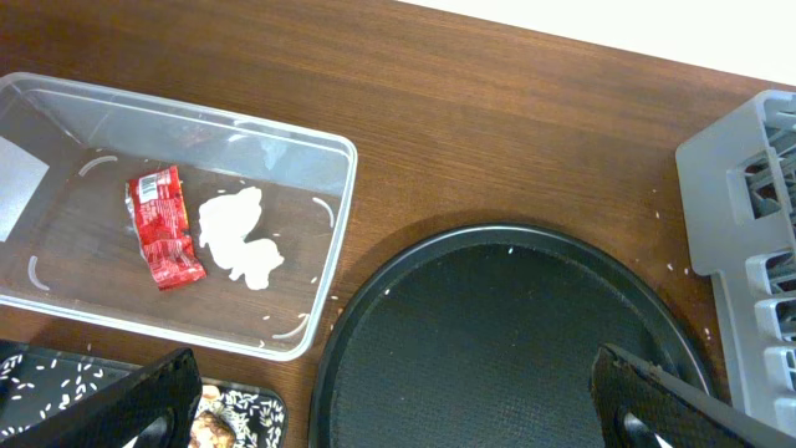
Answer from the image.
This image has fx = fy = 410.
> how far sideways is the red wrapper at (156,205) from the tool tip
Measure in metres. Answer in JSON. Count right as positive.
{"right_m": -0.237}
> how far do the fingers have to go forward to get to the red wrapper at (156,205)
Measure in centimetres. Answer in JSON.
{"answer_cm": 28.7}
